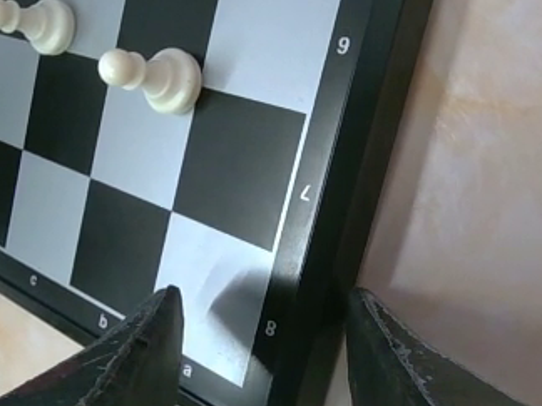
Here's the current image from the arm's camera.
The z-distance from the camera to point (470, 214) is one hundred thirty-six millimetres.
In the depth comparison of point (348, 329) and point (138, 189), the closer one is point (348, 329).
In camera coordinates, point (149, 169) has a depth of one hundred sixty-four millimetres.
The estimated depth of point (534, 216) from the camera is one hundred twenty-nine millimetres.
